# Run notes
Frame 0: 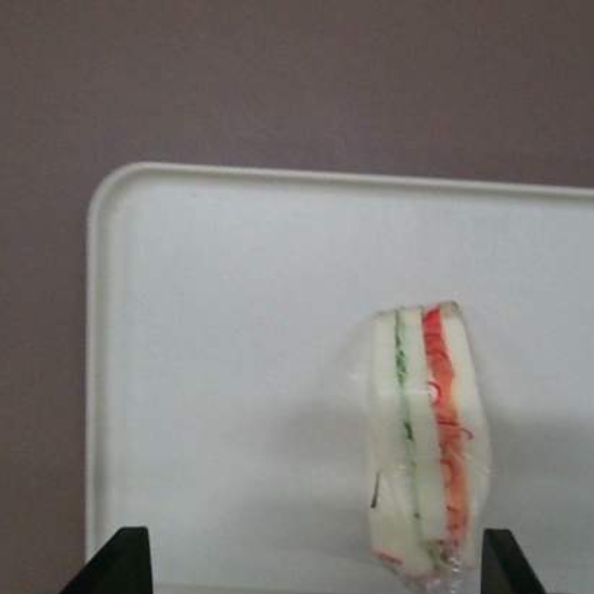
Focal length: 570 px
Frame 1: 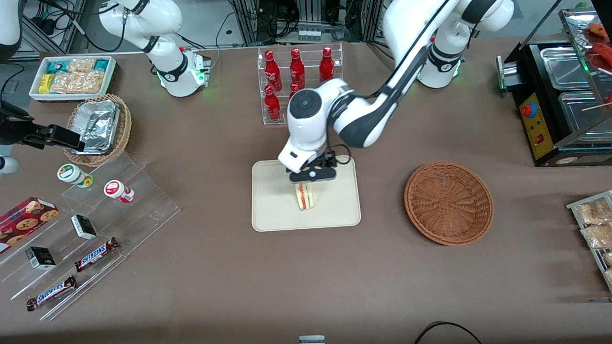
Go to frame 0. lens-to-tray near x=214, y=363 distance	33 centimetres
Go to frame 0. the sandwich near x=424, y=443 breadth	6 centimetres
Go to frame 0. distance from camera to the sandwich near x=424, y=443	28 centimetres
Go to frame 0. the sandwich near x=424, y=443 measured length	15 centimetres
